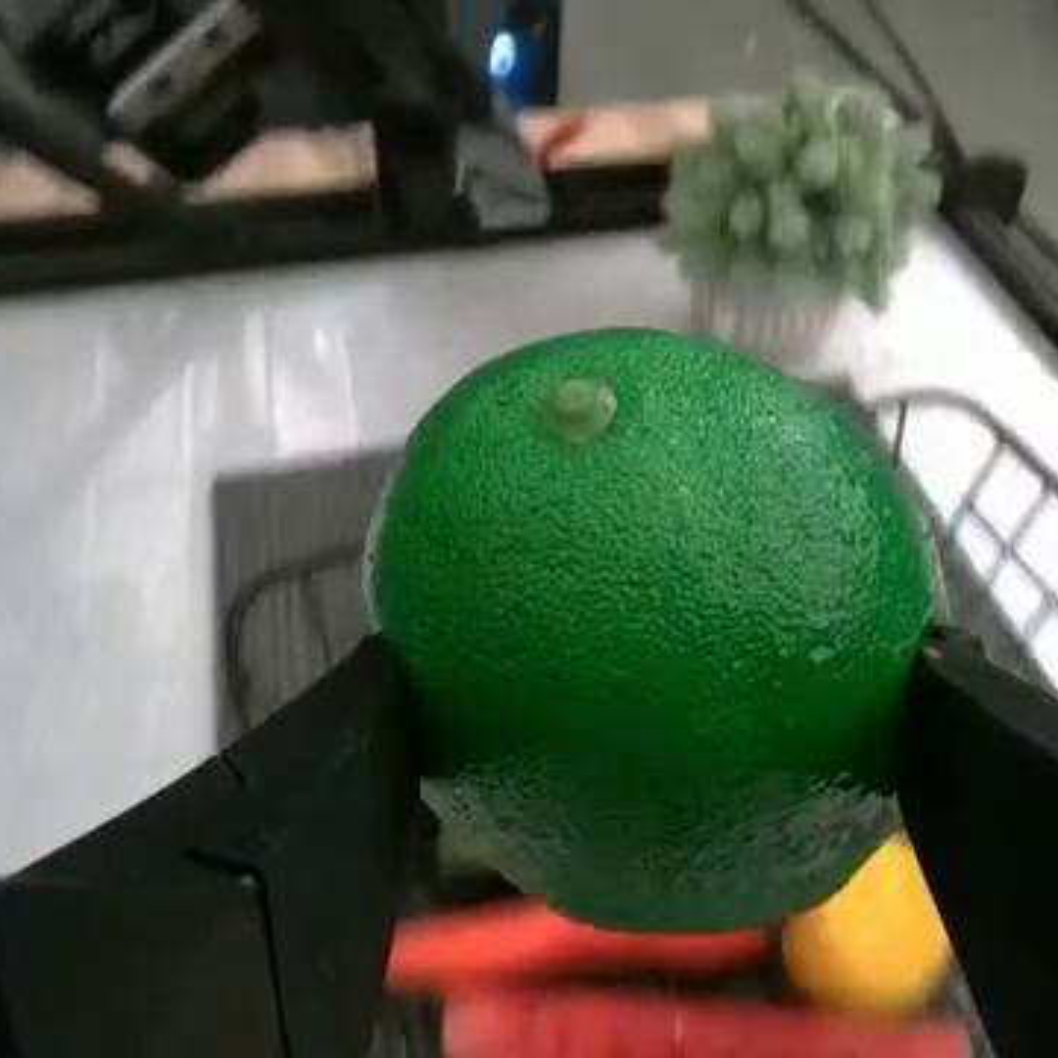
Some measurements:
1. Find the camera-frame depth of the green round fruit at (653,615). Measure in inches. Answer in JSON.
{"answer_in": 3.5}
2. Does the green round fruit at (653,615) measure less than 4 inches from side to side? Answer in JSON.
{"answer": true}
